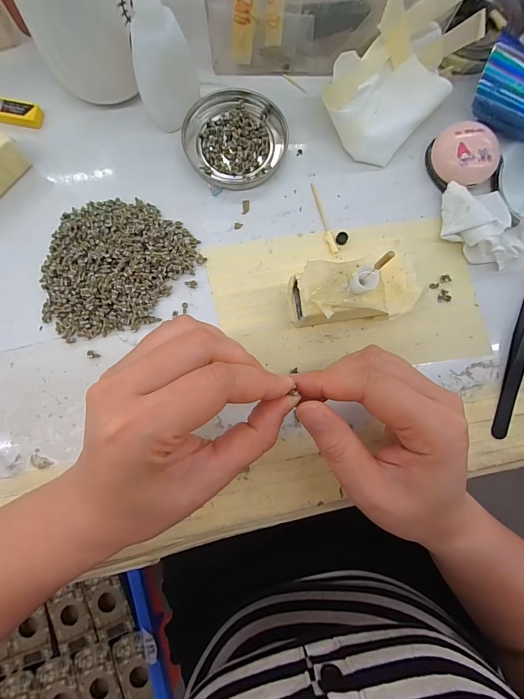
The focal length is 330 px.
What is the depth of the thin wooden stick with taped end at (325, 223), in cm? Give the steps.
Opposite edges: (310, 186), (335, 254)
Actual size: about 5.6 cm
Size in the image = sqrt((335 - 310)^2 + (254 - 186)^2) = 72 px
Distance from the camera = focal length * actual size / size in the image = 330 * 5.6 / 72 = 25.7 cm
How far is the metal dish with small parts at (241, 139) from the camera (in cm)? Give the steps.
Opposite edges: (181, 139), (288, 139)
Actual size: about 8.4 cm
Size in the image = 288 - 181 = 107 px
Distance from the camera = focal length * actual size / size in the image = 330 * 8.4 / 107 = 25.9 cm
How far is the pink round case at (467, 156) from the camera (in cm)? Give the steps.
Opposite edges: (425, 156), (501, 156)
Actual size: about 5.8 cm
Size in the image = 501 - 425 = 76 px
Distance from the camera = focal length * actual size / size in the image = 330 * 5.8 / 76 = 25.2 cm
